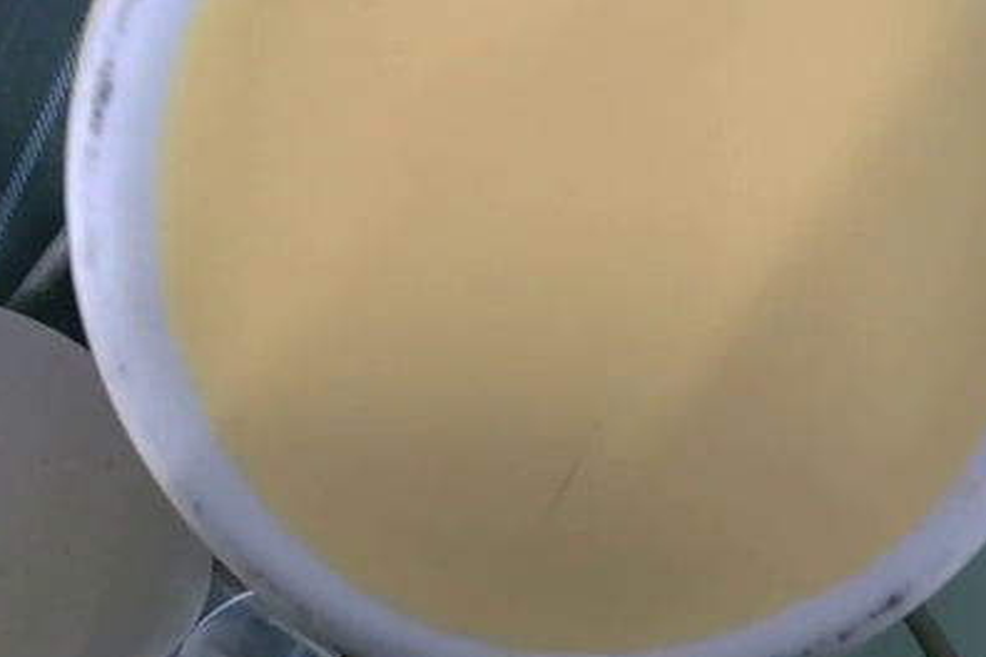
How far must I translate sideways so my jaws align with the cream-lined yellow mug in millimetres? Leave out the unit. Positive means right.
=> 5
